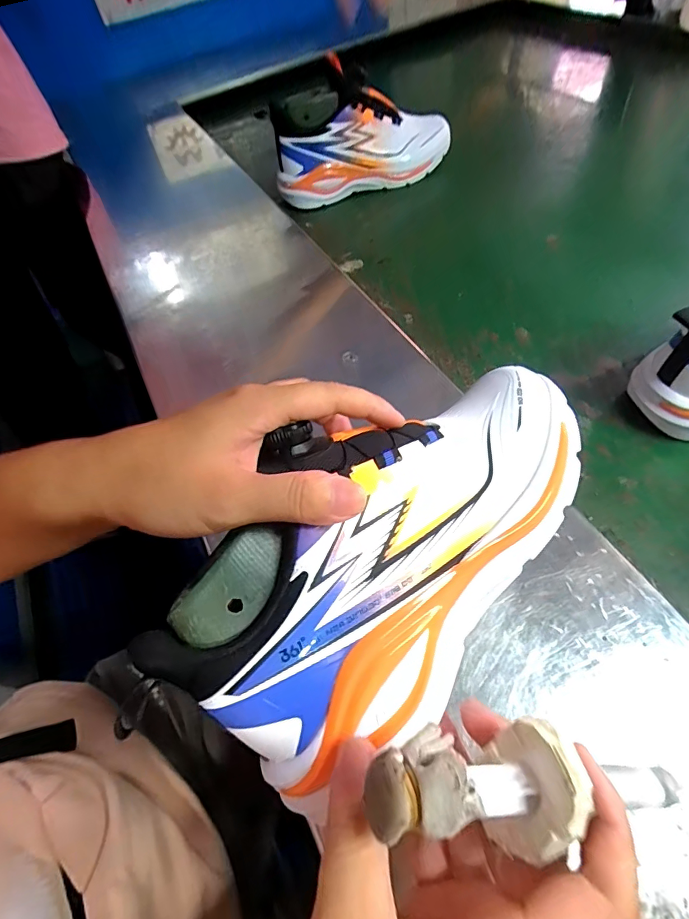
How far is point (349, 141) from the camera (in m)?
0.588
